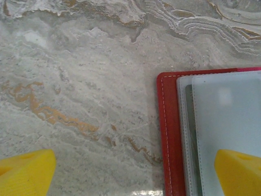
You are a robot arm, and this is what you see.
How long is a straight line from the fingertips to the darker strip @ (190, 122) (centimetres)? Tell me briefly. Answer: Around 4 centimetres, I'd say.
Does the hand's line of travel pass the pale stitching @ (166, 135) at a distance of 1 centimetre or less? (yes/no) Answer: no
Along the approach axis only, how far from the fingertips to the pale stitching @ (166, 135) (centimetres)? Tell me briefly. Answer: The pale stitching @ (166, 135): 2 centimetres.
